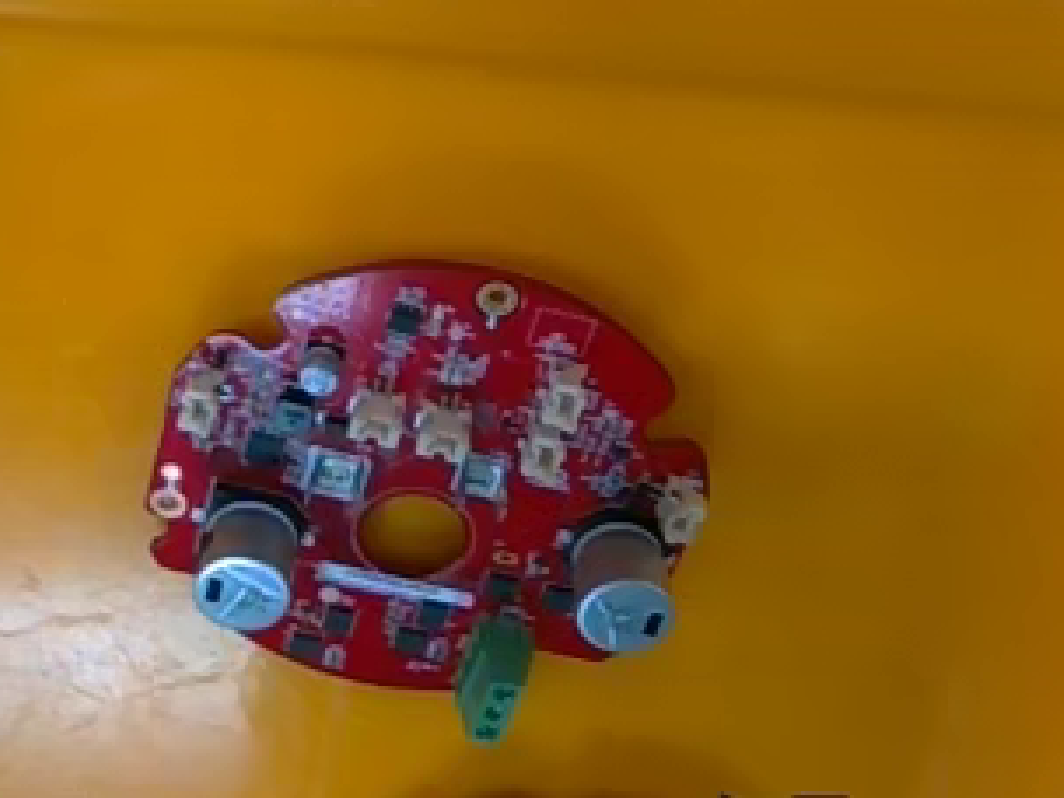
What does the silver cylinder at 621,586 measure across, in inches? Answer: about 0.6 inches
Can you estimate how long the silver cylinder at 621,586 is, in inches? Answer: about 0.8 inches
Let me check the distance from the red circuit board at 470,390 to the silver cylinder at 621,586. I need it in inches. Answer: about 1.6 inches
